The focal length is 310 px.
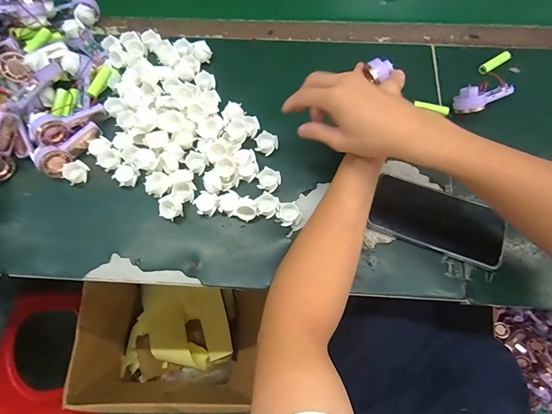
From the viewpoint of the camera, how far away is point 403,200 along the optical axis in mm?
428

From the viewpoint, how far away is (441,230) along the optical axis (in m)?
0.415

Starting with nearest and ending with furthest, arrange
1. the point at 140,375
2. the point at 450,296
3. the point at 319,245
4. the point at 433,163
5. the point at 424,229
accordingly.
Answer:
the point at 433,163
the point at 319,245
the point at 450,296
the point at 424,229
the point at 140,375

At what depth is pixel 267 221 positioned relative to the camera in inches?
15.93

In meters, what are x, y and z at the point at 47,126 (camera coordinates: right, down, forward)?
(-0.297, -0.105, 0.402)

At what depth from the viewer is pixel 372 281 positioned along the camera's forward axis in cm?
38.1

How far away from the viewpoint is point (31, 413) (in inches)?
28.13

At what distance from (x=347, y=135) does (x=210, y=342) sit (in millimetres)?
785

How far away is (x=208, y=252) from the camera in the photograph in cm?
39.6

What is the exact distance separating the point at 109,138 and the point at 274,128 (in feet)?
0.913

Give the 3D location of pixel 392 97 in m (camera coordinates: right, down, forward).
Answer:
(0.115, -0.108, 0.305)

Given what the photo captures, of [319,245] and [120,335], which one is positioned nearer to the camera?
[319,245]

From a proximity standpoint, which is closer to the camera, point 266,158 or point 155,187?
point 155,187

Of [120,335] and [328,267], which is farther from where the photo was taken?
[120,335]

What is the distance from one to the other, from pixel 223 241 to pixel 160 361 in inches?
27.25

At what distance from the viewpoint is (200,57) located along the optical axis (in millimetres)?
474

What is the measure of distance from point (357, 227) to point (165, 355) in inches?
30.41

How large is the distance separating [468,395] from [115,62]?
27.84 inches

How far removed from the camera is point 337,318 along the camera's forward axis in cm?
32.1

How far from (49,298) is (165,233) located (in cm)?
56.2

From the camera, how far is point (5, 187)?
1.410ft

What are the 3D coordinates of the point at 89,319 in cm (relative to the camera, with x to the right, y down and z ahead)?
(-42.9, 26.0, 71.3)

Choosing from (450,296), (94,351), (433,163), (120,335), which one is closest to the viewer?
(433,163)
